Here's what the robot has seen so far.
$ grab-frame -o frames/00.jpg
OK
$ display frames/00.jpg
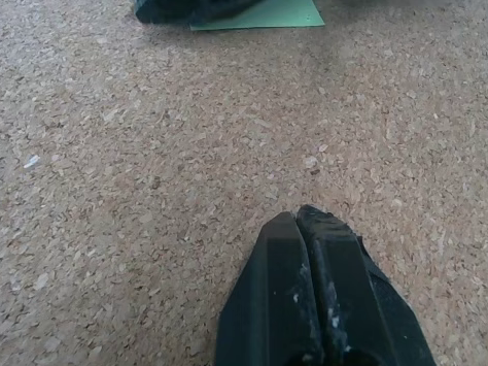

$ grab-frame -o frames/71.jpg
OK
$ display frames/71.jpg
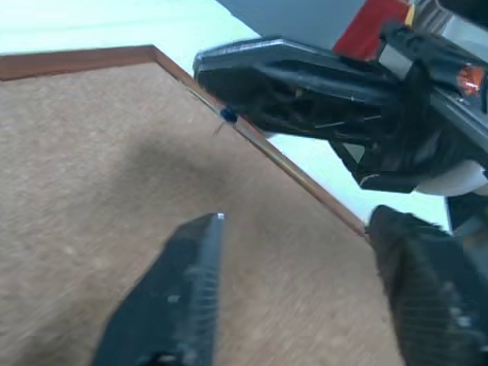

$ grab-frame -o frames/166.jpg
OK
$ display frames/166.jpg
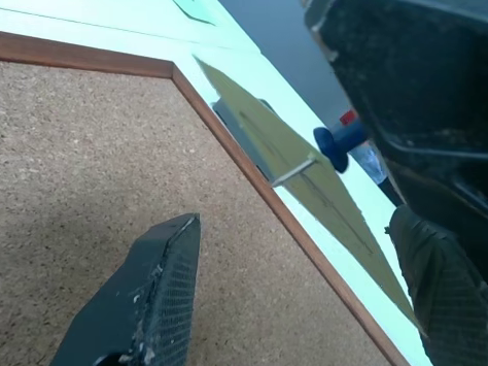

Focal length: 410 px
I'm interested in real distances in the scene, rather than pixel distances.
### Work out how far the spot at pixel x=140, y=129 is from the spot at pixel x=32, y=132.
6.7 cm.

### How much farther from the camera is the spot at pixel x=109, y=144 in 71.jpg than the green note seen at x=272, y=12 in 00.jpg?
6.5 cm.

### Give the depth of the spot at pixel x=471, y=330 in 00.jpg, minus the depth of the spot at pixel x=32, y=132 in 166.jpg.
-8.0 cm.

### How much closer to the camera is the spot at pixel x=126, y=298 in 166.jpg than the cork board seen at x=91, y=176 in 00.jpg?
4.9 cm.

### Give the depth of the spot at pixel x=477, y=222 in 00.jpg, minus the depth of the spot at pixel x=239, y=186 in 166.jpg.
-16.2 cm.

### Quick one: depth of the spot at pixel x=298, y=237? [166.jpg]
28.1 cm.

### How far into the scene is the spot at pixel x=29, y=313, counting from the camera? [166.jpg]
12.4 cm.

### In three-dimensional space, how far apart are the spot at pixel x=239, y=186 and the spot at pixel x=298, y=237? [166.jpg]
5.5 cm.

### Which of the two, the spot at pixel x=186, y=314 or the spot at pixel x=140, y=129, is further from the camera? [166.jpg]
The spot at pixel x=140, y=129.

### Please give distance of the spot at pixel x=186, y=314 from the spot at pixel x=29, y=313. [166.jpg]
6.3 cm.

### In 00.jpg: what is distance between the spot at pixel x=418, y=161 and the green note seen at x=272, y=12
8.2 cm.

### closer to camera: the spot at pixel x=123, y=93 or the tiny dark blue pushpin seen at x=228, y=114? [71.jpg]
The tiny dark blue pushpin seen at x=228, y=114.

